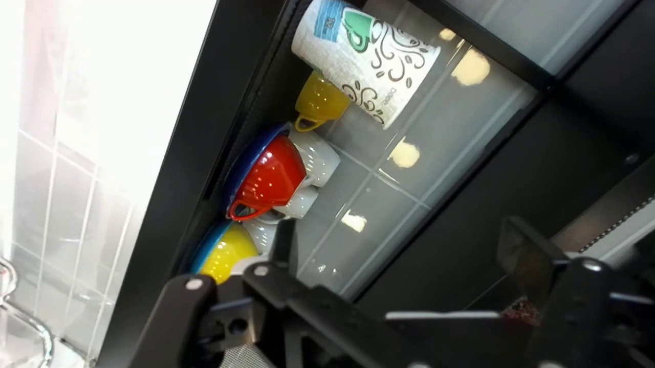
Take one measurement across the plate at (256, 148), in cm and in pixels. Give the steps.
Actual size ≈ 10.2 cm
Edge pixels: (223, 201), (277, 125)
Size in pixels = √((277 - 223)² + (201 - 125)²) = 93 px
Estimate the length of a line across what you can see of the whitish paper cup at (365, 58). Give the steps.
Actual size ≈ 11.3 cm
Edge pixels: (301, 18), (415, 90)
Size in pixels = √((415 - 301)² + (90 - 18)²) = 135 px
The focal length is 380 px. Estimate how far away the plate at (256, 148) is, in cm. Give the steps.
Distance = focal length × actual size / size in pixels = 380 × 10.2 / 93 = 41.7 cm
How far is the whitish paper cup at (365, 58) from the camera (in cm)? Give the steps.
Distance = focal length × actual size / size in pixels = 380 × 11.3 / 135 = 31.8 cm
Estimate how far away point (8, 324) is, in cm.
116.7
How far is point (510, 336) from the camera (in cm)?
8.8
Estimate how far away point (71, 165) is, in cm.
84.6
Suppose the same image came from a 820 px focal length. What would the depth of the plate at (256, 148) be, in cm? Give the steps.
Distance = focal length × actual size / size in pixels = 820 × 10.2 / 93 = 89.9 cm
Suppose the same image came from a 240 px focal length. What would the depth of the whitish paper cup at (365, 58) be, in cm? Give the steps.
Distance = focal length × actual size / size in pixels = 240 × 11.3 / 135 = 20.1 cm
